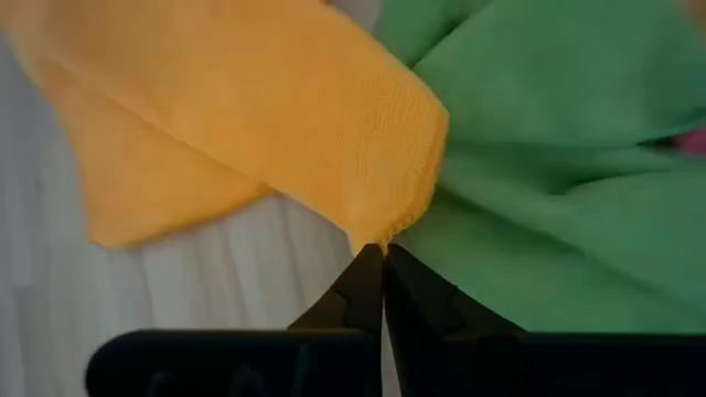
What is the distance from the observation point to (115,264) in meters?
0.216

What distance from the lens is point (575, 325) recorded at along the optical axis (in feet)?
0.461

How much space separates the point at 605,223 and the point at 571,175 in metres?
0.022

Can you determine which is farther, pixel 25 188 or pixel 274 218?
pixel 25 188

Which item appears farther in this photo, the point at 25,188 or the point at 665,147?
the point at 25,188

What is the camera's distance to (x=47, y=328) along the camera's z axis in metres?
0.217

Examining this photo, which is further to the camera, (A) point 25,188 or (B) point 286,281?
(A) point 25,188

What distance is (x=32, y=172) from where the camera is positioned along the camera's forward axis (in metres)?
0.234

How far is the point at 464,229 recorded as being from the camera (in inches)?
6.32

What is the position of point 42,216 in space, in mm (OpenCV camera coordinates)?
(-203, 10, 229)

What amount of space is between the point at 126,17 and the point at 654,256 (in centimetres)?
28.4

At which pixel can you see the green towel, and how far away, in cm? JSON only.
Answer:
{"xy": [552, 199], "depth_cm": 14.2}

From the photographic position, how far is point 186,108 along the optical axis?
19.8cm

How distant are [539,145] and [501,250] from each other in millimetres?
47

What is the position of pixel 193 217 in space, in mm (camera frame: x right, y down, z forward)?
(-93, 9, 204)

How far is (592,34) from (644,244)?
7.8 centimetres

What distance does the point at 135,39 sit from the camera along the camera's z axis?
20.3cm

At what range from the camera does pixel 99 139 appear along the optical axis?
216 mm
